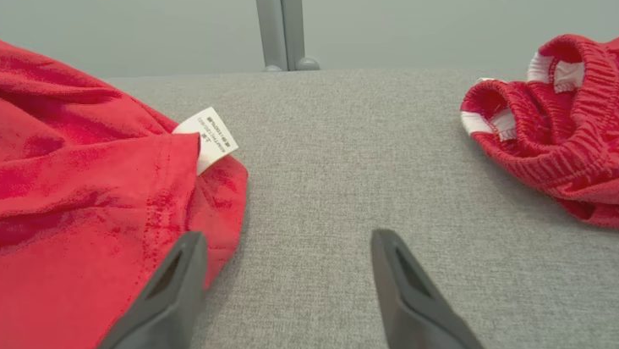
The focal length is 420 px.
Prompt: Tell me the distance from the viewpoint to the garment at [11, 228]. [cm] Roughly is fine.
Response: From the look of it, the garment at [11, 228] is 17 centimeters from the camera.

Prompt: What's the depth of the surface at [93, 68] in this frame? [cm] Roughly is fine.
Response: The distance from the camera to the surface at [93, 68] comes out to 70 centimeters.

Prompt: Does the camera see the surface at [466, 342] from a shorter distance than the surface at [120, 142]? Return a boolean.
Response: True

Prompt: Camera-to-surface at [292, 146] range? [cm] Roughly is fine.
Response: The surface at [292, 146] is at a depth of 26 centimeters.

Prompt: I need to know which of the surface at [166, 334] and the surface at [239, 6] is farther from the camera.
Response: Between the surface at [239, 6] and the surface at [166, 334], the one that lies farther from the camera is the surface at [239, 6].

